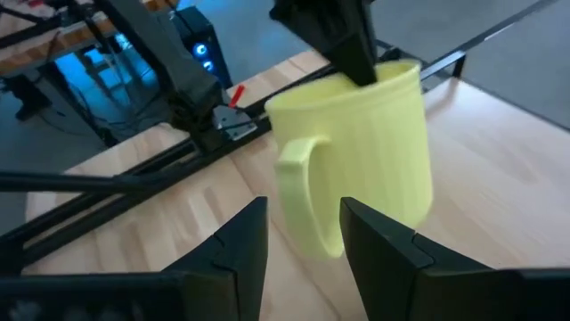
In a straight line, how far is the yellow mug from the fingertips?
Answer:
0.041 m away.
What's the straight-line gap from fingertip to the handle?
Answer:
About 0.015 m straight-line.
